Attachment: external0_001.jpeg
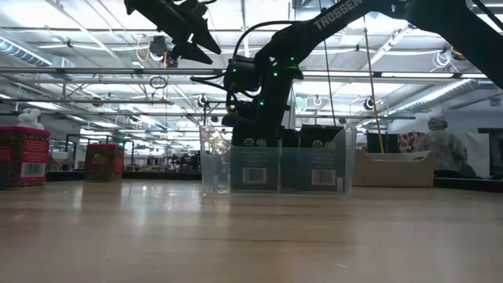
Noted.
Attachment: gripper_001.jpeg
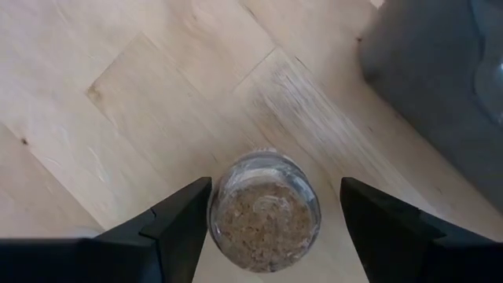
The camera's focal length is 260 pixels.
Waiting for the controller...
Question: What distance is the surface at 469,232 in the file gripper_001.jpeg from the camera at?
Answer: 0.059 m

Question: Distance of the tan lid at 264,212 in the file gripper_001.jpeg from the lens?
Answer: 0.084 m

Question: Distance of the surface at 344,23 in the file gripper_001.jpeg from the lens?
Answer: 0.127 m

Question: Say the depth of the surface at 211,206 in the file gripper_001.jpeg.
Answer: 0.090 m

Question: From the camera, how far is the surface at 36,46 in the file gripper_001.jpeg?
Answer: 0.139 m

